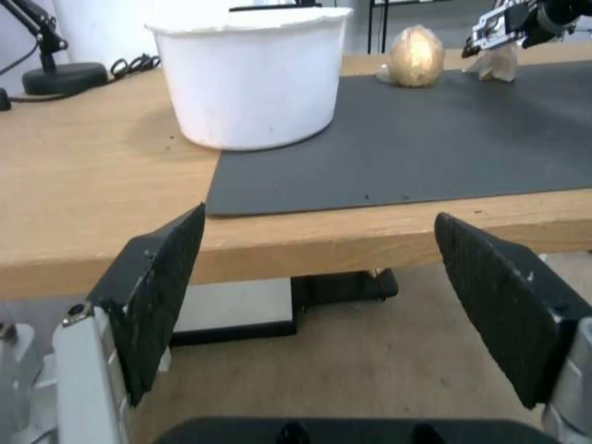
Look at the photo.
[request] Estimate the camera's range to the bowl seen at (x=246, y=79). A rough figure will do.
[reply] 27 cm
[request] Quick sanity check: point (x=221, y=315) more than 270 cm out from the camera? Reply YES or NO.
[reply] NO
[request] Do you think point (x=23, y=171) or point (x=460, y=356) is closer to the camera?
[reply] Point (x=23, y=171)
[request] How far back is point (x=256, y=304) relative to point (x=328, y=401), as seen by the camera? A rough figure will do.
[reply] 16 cm
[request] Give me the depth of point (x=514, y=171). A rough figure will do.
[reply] 27 cm
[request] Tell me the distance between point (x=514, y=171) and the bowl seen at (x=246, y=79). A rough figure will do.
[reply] 25 cm
